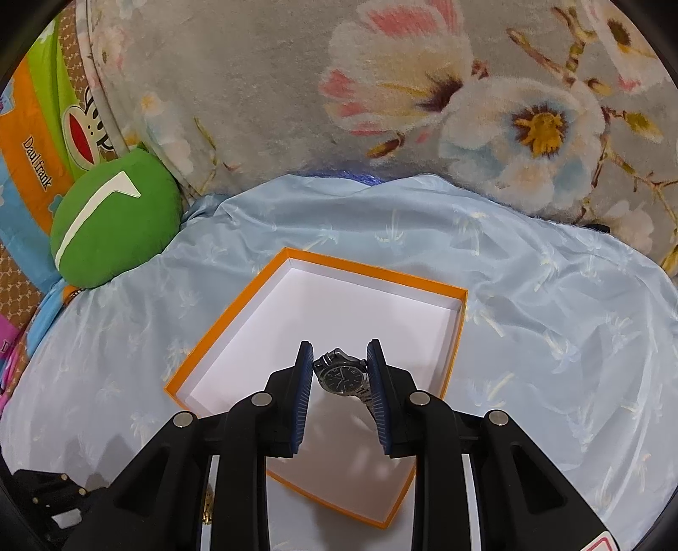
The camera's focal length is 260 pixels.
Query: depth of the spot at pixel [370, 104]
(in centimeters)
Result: It's roughly 25.2 cm from the lens.
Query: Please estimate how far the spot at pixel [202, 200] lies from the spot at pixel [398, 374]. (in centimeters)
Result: Best guess: 52.1 cm.
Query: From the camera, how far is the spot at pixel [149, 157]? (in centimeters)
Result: 41.0 cm.
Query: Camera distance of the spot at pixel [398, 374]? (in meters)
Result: That's 0.097 m.
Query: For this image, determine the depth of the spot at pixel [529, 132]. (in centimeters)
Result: Around 19.7 cm.
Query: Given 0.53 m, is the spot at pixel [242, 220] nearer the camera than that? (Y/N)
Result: Y.
